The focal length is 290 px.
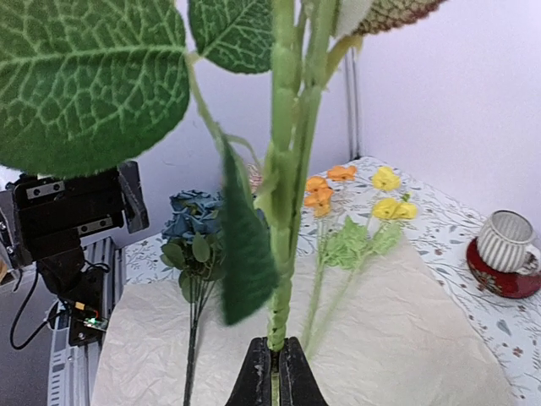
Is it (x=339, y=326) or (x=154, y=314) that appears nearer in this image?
(x=339, y=326)

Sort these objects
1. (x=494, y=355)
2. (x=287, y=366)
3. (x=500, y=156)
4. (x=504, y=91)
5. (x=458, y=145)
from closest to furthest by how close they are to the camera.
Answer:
1. (x=287, y=366)
2. (x=494, y=355)
3. (x=504, y=91)
4. (x=500, y=156)
5. (x=458, y=145)

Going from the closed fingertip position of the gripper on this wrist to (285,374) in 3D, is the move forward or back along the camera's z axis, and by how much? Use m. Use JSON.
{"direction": "back", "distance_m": 0.022}

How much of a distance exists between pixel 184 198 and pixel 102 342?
1.005 ft

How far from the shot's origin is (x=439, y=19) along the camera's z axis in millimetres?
422

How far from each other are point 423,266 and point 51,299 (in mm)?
735

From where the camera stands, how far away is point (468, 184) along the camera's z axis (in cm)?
51.6

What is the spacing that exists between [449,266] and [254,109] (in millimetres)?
544

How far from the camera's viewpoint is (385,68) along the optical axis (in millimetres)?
617

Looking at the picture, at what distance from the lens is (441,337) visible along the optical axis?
314mm

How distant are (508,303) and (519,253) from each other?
80 millimetres

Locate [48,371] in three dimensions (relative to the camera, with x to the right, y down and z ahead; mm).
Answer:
(-376, 286, 323)

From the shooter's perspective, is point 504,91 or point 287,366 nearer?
point 287,366

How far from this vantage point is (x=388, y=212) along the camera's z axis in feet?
1.765

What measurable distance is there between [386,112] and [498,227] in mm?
413

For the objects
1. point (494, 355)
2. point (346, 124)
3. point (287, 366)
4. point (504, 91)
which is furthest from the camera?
point (346, 124)

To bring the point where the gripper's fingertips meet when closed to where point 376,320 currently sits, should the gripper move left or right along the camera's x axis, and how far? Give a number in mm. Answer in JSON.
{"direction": "right", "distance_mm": 146}

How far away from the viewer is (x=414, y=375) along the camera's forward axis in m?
0.281

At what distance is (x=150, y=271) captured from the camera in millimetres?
525

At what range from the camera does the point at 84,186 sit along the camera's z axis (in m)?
0.216

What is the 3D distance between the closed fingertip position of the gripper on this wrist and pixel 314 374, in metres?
0.279

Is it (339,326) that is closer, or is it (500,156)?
(339,326)

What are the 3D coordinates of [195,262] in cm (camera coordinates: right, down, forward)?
(-12.9, 10.3, 46.9)

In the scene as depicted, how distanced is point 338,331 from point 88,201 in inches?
13.53

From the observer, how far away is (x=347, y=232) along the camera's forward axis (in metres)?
0.483

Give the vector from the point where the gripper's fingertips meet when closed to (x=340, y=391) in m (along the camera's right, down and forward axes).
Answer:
(0.080, 0.175, 0.194)

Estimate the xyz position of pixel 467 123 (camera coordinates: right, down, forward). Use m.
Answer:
(0.390, -0.155, 0.471)
